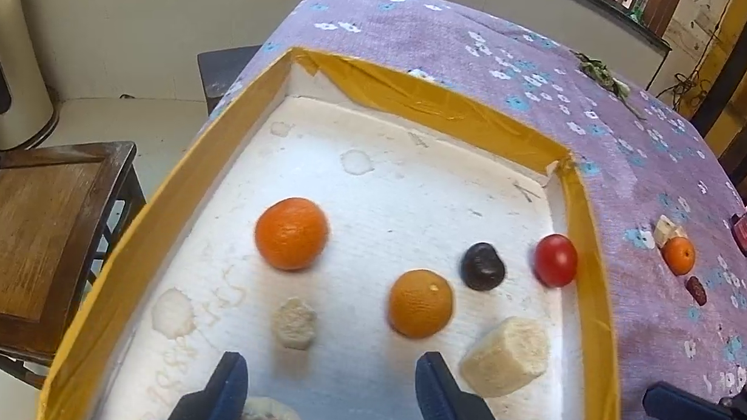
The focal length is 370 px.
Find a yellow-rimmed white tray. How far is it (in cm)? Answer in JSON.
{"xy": [587, 269], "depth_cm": 18.8}
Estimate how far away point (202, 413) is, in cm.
8.3
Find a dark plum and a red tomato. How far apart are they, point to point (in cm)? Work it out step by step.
Dark plum: at (483, 266), depth ~ 18.7 cm
Red tomato: at (555, 259), depth ~ 19.4 cm
Gap across the image ~ 5.4 cm
Depth gap = 19.4 - 18.7 = 0.7 cm
Straight-line distance = sqrt(gap across the image**2 + depth gap**2) = sqrt(5.4**2 + 0.7**2) = 5.4 cm
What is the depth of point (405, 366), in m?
0.168
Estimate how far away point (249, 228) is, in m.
0.195
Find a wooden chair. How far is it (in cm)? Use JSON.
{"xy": [20, 233], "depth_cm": 48.6}
